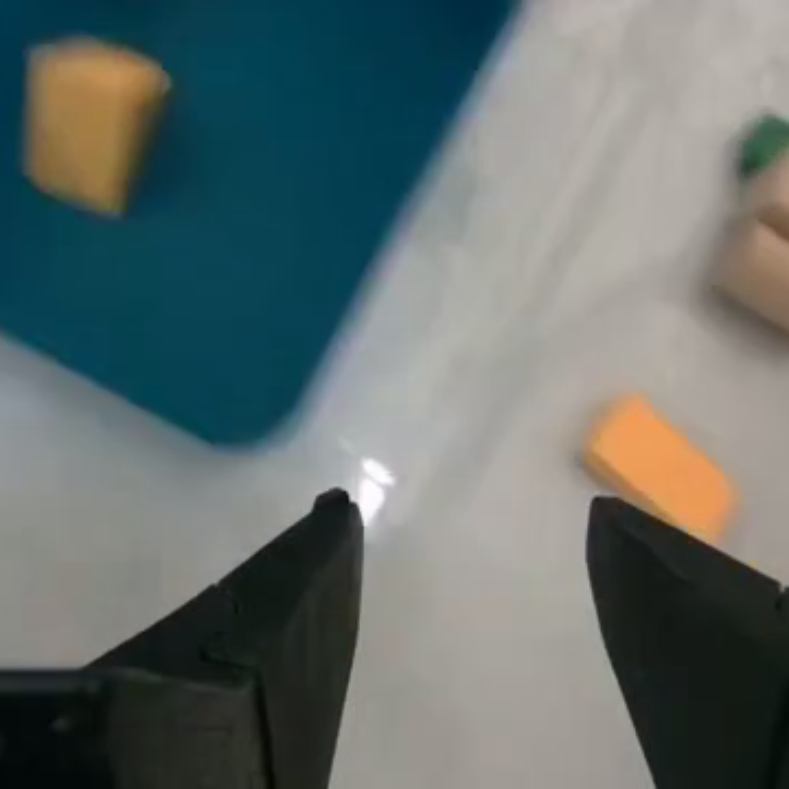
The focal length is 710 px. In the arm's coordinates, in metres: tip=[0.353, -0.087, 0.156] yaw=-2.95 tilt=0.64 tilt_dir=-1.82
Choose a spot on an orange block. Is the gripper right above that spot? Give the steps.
Orange block: pixel (665, 472)
Spot straight below the gripper: (314, 545)
Error right in the picture ≈ 0.132 m
Error up in the picture ≈ 0.027 m
Picture right, in the arm's axes = (cos(yaw), sin(yaw)) = (cos(-2.95), sin(-2.95)) = (-0.982, -0.190)
Picture up, in the arm's axes = (-sin(yaw), cos(yaw)) = (0.190, -0.982)
Move = error right × picture right + error up × picture up = 0.132 × (-0.982, -0.190) + 0.027 × (0.190, -0.982) = (-0.124, -0.052) m
Goal = tip + move = (0.353, -0.087) + (-0.124, -0.052) = (0.229, -0.139) m
Distance to move = √((-0.124)² + (-0.052)²) = 0.134 m
Lined up (within 0.02 m)? 0.134 ≥ 0.02, so no
